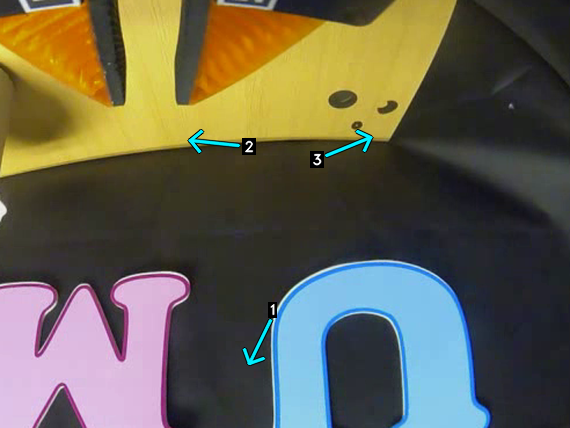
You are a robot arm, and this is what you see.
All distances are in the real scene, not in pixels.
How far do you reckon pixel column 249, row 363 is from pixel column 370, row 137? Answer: Approx. 57.5 centimeters
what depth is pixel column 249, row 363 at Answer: Approx. 45.2 centimeters
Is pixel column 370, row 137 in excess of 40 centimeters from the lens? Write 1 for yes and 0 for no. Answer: 1
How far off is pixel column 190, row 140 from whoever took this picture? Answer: Approx. 71.6 centimeters
